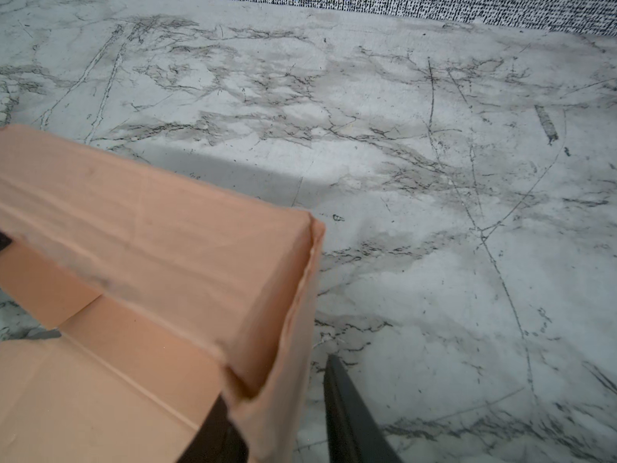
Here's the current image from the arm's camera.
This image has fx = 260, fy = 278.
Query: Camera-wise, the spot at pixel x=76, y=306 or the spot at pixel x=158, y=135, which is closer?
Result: The spot at pixel x=76, y=306.
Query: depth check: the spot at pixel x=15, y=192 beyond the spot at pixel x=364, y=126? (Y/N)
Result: N.
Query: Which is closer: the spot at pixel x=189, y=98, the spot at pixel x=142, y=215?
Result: The spot at pixel x=142, y=215.
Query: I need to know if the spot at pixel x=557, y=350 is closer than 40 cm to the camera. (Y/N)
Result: Y.
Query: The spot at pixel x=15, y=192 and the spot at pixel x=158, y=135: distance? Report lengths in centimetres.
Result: Roughly 17 cm.
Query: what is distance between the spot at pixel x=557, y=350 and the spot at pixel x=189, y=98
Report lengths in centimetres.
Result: Roughly 34 cm.
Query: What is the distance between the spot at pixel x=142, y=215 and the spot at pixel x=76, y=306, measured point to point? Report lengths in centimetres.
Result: Roughly 11 cm.
